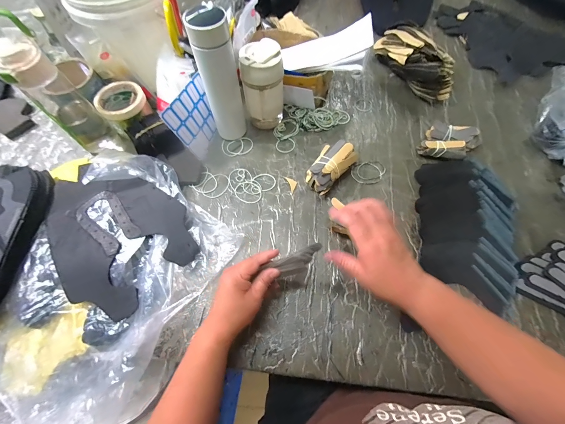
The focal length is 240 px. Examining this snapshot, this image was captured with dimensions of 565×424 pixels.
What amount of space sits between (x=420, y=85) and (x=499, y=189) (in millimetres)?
302

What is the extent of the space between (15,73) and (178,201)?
0.286 metres

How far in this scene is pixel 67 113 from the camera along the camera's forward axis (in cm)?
45.7

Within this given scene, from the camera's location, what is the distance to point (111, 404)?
1.140ft

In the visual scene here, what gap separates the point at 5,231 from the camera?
1.274ft

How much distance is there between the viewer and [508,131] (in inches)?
21.70

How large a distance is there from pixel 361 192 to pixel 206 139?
1.146ft

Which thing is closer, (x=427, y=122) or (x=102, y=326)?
(x=102, y=326)

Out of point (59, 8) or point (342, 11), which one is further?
point (342, 11)

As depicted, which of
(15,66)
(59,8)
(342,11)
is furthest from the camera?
(342,11)

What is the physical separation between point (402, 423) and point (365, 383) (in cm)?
11.8

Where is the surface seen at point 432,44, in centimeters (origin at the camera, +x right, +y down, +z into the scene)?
(34.5, -38.5, 55.7)

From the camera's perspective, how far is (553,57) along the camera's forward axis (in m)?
0.627

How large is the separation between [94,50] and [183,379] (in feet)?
1.891

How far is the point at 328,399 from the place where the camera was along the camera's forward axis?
38.3cm

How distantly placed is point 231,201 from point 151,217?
0.145 meters

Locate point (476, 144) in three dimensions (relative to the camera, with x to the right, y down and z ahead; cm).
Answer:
(40.8, -14.3, 51.1)

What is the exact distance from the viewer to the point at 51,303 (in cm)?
37.4

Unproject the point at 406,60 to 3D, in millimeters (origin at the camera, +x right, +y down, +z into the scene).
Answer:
(281, -342, 549)

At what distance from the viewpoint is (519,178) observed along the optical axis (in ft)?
1.627

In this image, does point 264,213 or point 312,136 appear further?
point 312,136

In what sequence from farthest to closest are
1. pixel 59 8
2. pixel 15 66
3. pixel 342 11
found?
1. pixel 342 11
2. pixel 59 8
3. pixel 15 66

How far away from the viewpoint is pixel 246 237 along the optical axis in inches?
17.75
